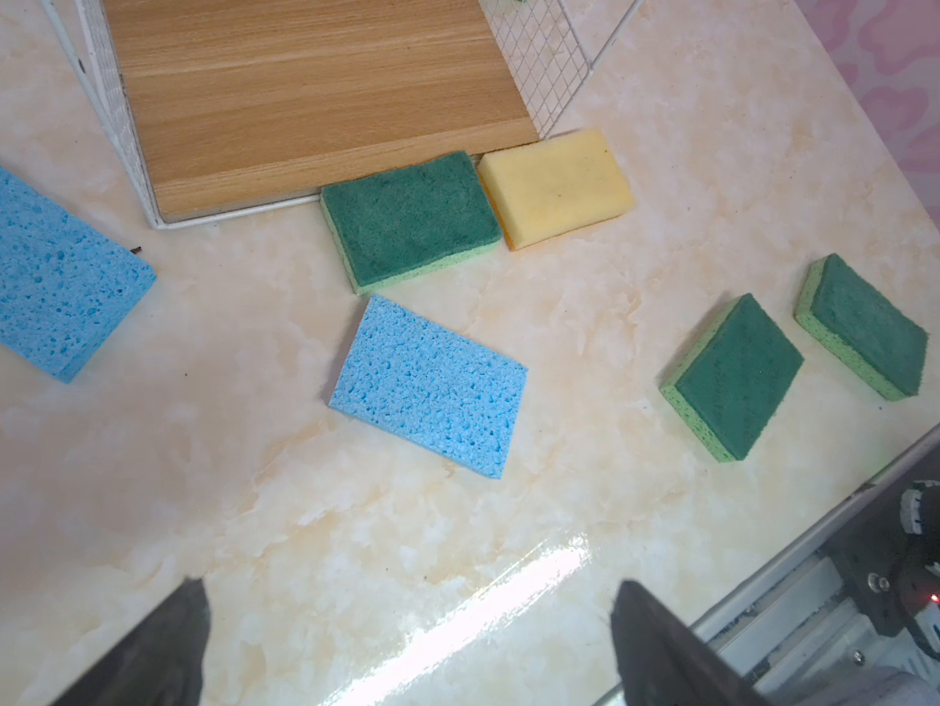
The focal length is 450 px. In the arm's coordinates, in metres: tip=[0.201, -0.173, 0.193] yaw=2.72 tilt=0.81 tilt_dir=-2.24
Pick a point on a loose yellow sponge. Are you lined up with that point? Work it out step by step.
Loose yellow sponge: pixel (558, 186)
Where the gripper would land, going straight down: (331, 539)
Gap right in the picture ≈ 0.161 m
Gap up in the picture ≈ 0.238 m
Picture right, in the arm's axes = (cos(yaw), sin(yaw)) = (cos(2.72), sin(2.72)) = (-0.912, 0.409)
Picture up, in the arm's axes = (-sin(yaw), cos(yaw)) = (-0.409, -0.912)
Move = gap right · picture right + gap up · picture up = 0.161 · (-0.912, 0.409) + 0.238 · (-0.409, -0.912) = (-0.244, -0.151) m
Target = tip + move = (0.201, -0.173) + (-0.244, -0.151) = (-0.043, -0.324) m
Distance to move = √((-0.244)² + (-0.151)²) = 0.287 m
Lined up (within 0.02 m)? 0.287 ≥ 0.02, so no
